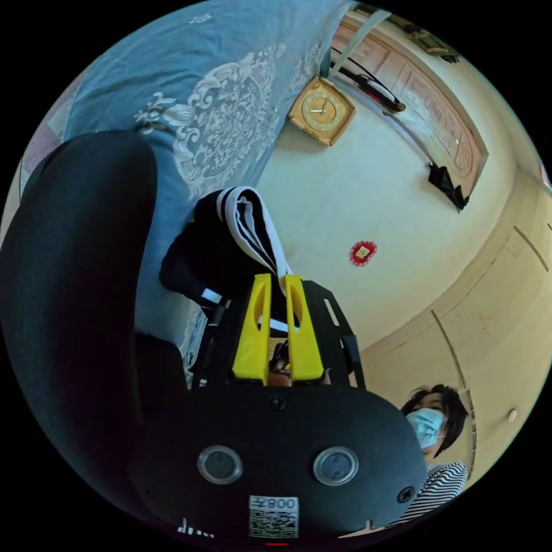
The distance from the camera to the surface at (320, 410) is 45 millimeters.
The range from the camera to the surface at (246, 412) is 44 millimeters.
